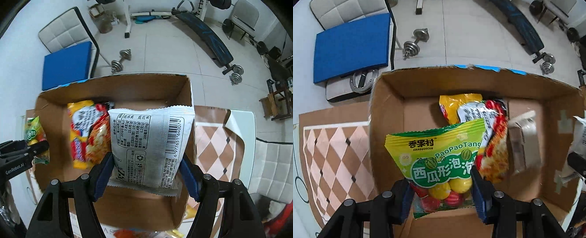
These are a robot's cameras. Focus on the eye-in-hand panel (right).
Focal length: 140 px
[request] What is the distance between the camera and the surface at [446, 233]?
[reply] 16.8 centimetres
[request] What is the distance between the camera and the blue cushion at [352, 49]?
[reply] 52.2 centimetres
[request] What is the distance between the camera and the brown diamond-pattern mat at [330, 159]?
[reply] 22.7 centimetres
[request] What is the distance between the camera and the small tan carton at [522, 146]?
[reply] 20.7 centimetres
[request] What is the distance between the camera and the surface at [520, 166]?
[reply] 21.3 centimetres
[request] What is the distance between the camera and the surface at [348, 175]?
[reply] 22.6 centimetres
